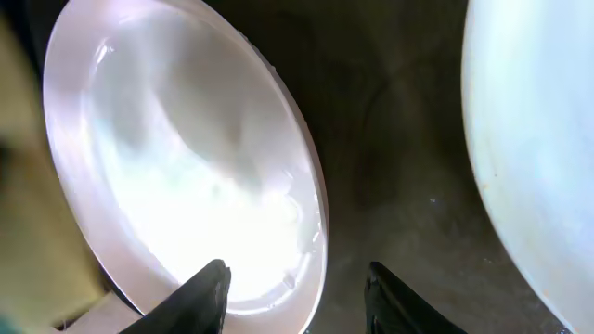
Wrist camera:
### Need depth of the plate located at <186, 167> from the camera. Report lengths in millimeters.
Around 140 mm

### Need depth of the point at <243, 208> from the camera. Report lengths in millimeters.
Around 130 mm

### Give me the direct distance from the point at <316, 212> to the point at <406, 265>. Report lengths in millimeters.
Around 40 mm

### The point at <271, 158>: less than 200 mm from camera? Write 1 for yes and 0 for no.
1

